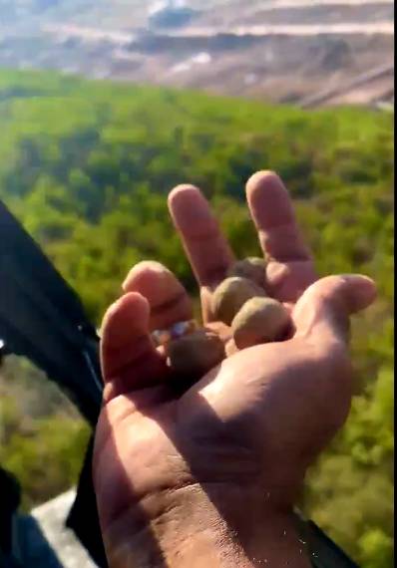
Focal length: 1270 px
Q: The seed ball at (259, 322) less wide than 1 centimetre? Yes or no?
A: no
